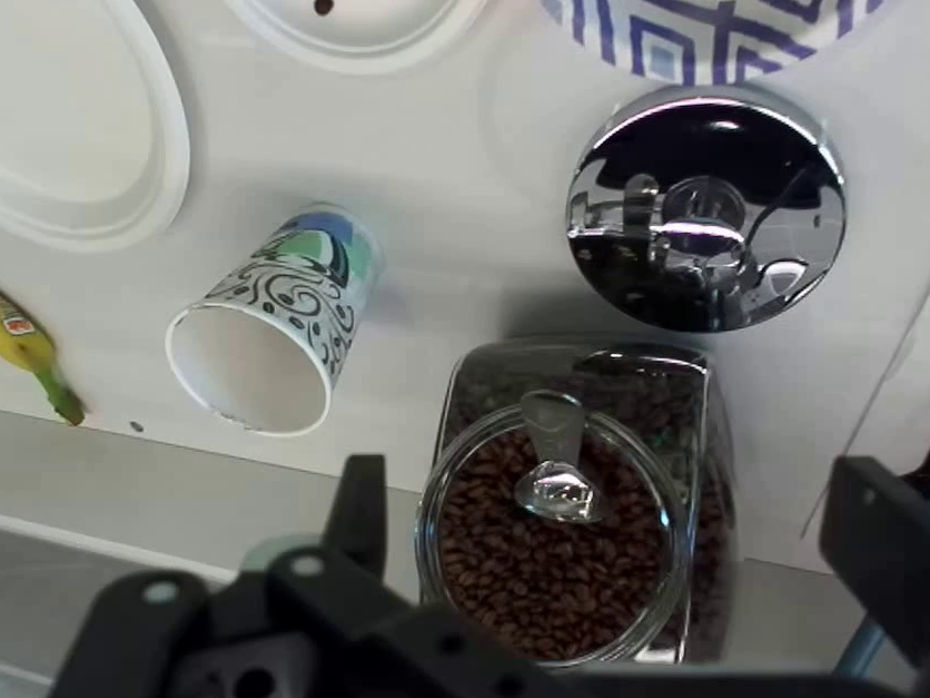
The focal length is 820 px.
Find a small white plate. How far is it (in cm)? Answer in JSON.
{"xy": [19, 90], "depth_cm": 46.5}
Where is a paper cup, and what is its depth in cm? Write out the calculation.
Pixel: (325, 263)
Edge pixels: (205, 406), (381, 256)
Apparent size = sqrt((381 - 205)^2 + (406 - 256)^2) = 231 px
Actual size: about 12.7 cm
Distance = focal length * actual size / apparent size = 820 * 12.7 / 231 = 45.1 cm
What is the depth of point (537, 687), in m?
0.083
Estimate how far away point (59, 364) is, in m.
0.634
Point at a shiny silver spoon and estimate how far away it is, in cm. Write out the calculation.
Pixel: (557, 493)
Edge pixels: (559, 521), (568, 396)
Apparent size = sqrt((568 - 559)^2 + (521 - 396)^2) = 125 px
Actual size: about 6.0 cm
Distance = focal length * actual size / apparent size = 820 * 6.0 / 125 = 39.4 cm
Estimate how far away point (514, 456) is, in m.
0.397
